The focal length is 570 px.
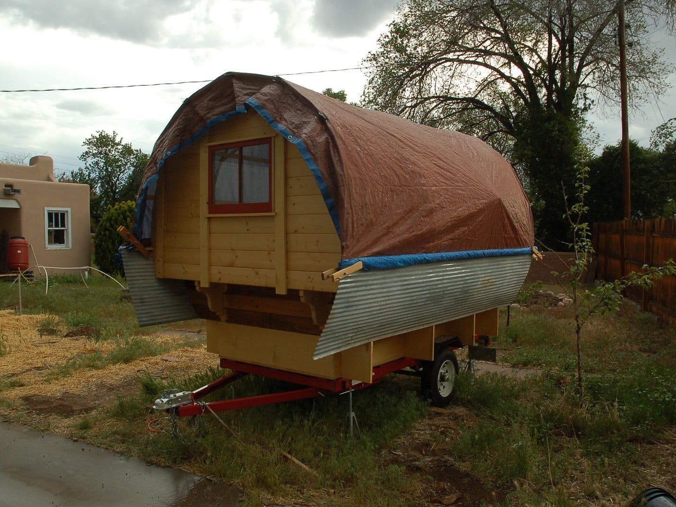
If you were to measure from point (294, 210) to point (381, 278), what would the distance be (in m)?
1.01

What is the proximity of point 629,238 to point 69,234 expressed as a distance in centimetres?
1766

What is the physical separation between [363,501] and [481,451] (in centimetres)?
134

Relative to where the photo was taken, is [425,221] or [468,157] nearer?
[425,221]

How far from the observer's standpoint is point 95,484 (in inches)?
182

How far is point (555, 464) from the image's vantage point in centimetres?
466

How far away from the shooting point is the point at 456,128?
24406 mm

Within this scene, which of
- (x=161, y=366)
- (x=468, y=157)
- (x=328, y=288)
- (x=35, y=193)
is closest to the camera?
(x=328, y=288)

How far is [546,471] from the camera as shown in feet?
14.9

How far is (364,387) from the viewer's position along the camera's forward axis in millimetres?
5858

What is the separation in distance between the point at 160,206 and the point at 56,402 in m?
2.69

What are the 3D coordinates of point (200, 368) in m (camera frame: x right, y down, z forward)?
(-1.97, 1.64, 8.21)

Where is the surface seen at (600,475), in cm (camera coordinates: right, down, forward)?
(208, 176, 453)

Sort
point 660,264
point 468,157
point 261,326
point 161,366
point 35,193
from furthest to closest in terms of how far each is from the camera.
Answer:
point 35,193
point 660,264
point 161,366
point 468,157
point 261,326

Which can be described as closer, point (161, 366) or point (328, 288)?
point (328, 288)

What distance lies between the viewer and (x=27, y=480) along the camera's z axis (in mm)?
4727

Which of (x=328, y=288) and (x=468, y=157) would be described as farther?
(x=468, y=157)

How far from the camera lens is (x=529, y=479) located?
4.46 m

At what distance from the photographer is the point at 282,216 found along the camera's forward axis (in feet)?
16.8

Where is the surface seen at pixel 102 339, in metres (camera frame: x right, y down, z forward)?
(-4.02, 1.47, 9.81)

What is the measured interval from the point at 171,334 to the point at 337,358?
258 inches

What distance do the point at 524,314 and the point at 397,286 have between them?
8028 millimetres

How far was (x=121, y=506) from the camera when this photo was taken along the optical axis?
4284 mm
